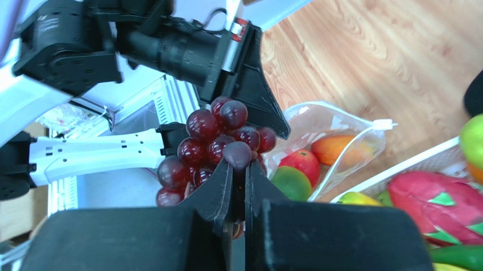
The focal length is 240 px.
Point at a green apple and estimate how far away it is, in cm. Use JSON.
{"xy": [472, 131], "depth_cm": 28.9}
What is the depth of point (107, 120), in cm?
76.3
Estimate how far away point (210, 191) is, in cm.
9.2
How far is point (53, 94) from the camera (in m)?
0.241
